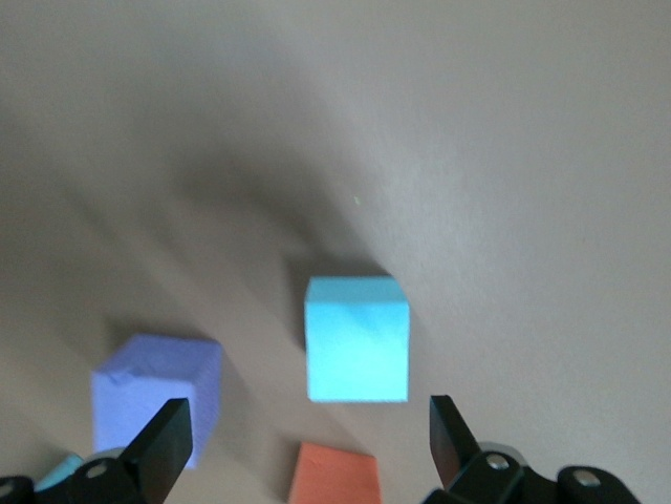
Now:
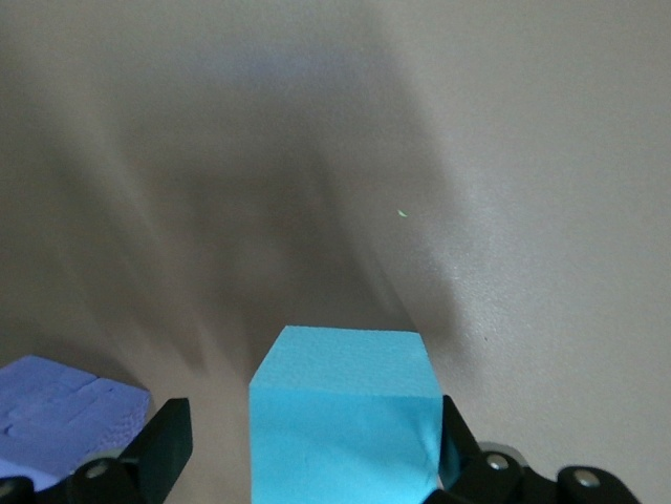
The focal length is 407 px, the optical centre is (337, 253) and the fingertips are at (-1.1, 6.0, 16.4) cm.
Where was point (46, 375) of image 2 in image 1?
[153, 343]
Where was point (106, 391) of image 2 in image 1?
[193, 347]
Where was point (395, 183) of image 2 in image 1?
[350, 184]
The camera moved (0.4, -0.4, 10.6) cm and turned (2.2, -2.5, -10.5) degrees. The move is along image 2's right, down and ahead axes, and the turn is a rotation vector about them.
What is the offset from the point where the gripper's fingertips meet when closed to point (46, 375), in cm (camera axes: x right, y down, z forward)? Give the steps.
Same point in image 1: (153, 343)
Lens distortion: small
Corrected for the turn = (153, 343) rotated by (-2.2, 2.5, 10.5) degrees = (158, 324)
Disparity in x = 158 − 46 = 112 px
Pixels from centre = 158 − 337 = -179 px
Depth = (focal length × move right − pixels from centre × move ahead) / disparity = (407 × 0.4 − (-179) × 10.6) / 112 = (162.8 − (-1897.4)) / 112 = 2060.2 / 112 = 18.4 cm
Right of the camera ≈ -13.3 cm
Down from the camera ≈ 5.6 cm
From the fingertips = (right, down, depth) − fingertips = (-13.3, 5.6, 18.4) − (-1.1, 6.0, 16.4) = (-12.2, -0.4, 2.0) cm
Is that point where the fingertips would close? no
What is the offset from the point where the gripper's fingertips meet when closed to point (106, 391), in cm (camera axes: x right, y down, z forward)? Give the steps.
Same point in image 1: (193, 347)
Lens distortion: small
Corrected for the turn = (193, 347) rotated by (-2.2, 2.5, 10.5) degrees = (196, 336)
Disparity in x = 196 − 106 = 90 px
Pixels from centre = 196 − 337 = -141 px
Depth = (focal length × move right − pixels from centre × move ahead) / disparity = (407 × 0.4 − (-141) × 10.6) / 90 = (162.8 − (-1494.6)) / 90 = 1657.4 / 90 = 18.4 cm
Right of the camera = (x − centre x) × depth / focal length = (106 − 337) × 18.4 / 407 = -10.4 cm
Down from the camera = (y − centre y) × depth / focal length = (391 − 253) × 18.4 / 407 = 6.2 cm
From the fingertips = (right, down, depth) − fingertips = (-10.4, 6.2, 18.4) − (-1.1, 6.0, 16.4) = (-9.3, 0.2, 2.0) cm
Is that point where the fingertips would close? no
